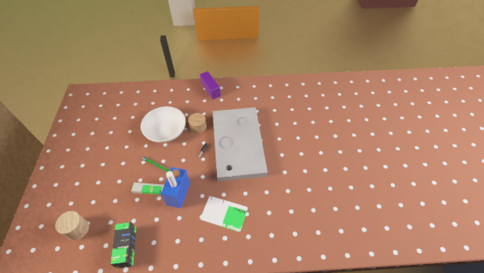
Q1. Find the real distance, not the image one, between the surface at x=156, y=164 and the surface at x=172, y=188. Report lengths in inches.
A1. 4 inches.

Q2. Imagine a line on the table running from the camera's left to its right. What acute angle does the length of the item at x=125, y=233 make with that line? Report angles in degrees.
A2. 82°.

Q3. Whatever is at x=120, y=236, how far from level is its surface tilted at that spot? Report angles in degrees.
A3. 0°.

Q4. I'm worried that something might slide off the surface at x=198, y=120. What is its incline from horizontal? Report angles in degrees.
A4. 1°.

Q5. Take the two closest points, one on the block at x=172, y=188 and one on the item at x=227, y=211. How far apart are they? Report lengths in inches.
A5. 2 inches.

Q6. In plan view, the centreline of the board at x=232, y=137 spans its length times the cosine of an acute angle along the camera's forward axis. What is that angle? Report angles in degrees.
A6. 6°.

